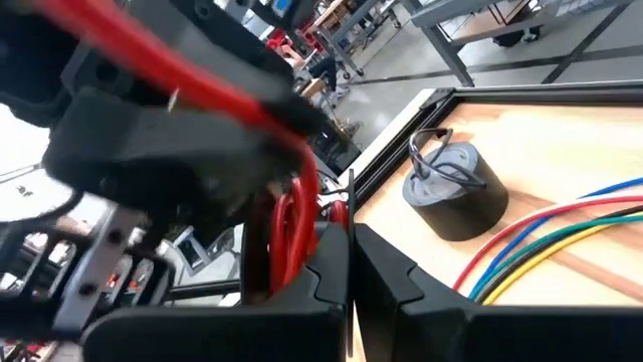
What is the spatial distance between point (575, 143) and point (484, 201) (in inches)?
5.32

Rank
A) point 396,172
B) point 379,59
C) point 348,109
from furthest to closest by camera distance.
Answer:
point 379,59 > point 348,109 > point 396,172

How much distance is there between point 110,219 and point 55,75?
55 millimetres

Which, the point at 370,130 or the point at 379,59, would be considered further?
the point at 379,59

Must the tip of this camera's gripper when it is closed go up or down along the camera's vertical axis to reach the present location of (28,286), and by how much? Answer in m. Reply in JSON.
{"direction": "down", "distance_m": 0.019}

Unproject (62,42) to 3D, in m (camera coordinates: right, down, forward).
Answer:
(-0.092, -0.048, 0.115)

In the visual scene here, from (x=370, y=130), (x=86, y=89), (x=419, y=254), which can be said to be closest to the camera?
(x=86, y=89)

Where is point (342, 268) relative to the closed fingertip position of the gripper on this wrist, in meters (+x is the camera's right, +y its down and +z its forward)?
(-0.006, 0.001, -0.039)

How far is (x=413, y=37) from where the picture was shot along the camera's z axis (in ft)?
13.766

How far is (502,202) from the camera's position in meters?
0.381

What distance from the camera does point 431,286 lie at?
0.209 feet

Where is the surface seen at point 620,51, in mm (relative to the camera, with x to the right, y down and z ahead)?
(1395, -588, 1502)

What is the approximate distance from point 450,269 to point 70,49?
0.395 m

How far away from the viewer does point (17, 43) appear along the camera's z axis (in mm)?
107

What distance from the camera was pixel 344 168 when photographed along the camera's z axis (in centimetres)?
278.5

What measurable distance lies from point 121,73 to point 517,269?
0.361m

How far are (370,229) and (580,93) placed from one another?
458 mm

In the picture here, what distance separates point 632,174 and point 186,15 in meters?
0.403

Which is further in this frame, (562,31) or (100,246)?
(562,31)

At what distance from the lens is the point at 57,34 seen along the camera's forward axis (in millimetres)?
113

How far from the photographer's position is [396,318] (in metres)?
0.063

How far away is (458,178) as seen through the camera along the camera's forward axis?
34.6cm

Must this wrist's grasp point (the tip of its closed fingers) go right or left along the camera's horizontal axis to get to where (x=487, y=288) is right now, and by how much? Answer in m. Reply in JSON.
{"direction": "right", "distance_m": 0.161}

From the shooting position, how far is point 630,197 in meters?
0.288

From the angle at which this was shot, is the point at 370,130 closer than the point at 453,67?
No

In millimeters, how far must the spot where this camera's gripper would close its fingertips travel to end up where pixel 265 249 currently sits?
29

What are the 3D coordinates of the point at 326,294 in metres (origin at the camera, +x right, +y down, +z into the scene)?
(0.001, 0.021, 0.060)
